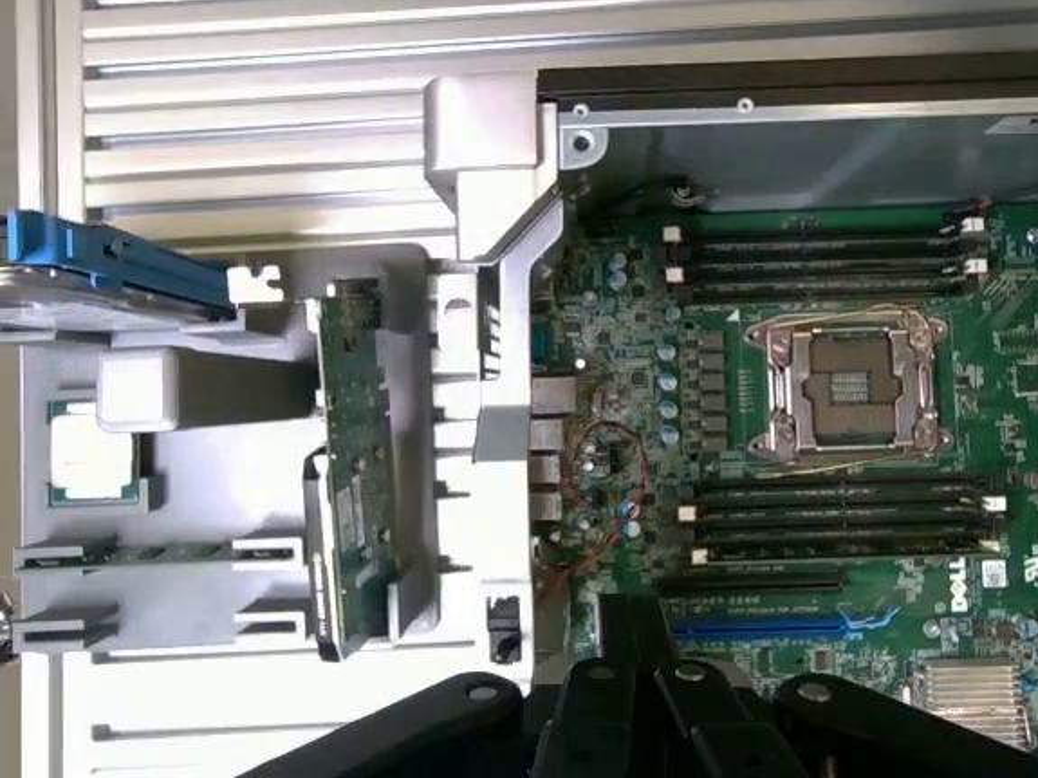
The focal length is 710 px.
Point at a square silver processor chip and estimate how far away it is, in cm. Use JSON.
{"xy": [91, 453], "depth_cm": 35.9}
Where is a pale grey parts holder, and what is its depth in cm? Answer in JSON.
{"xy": [181, 399], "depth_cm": 24.0}
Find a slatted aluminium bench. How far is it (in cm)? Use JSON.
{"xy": [271, 38], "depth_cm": 39.4}
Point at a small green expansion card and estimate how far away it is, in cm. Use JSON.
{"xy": [354, 453], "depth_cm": 31.2}
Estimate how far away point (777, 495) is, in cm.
35.4
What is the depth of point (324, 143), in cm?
38.9
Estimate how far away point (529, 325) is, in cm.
22.8
